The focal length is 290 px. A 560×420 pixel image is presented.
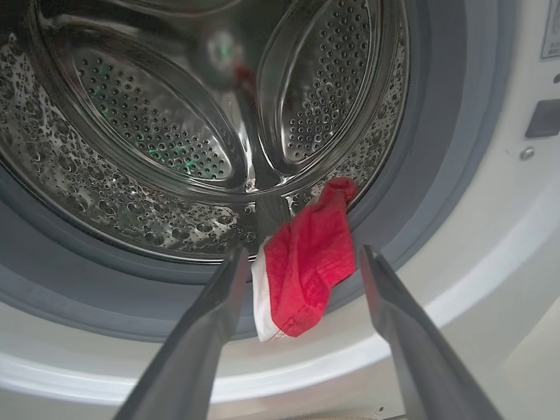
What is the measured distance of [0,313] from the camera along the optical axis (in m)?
0.19

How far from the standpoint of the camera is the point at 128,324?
0.708 feet

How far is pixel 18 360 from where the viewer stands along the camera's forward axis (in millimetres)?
214

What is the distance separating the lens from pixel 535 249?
0.637ft

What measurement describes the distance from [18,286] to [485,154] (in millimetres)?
295

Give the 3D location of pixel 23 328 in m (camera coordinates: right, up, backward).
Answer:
(-0.184, -0.084, -0.202)

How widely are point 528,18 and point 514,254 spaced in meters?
0.16

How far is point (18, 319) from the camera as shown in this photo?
0.20m

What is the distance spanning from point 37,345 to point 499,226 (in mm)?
342

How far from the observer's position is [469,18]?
0.11m

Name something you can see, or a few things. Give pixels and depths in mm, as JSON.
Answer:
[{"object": "grey gasket", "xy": [437, 175], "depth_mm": 166}]

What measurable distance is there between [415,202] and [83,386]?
0.30 meters

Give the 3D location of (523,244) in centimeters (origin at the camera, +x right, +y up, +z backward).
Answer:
(17.5, -2.4, -18.9)

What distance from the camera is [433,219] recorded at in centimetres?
18.5

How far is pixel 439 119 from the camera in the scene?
0.14 metres

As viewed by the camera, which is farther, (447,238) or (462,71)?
(447,238)

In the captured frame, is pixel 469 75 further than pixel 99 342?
No
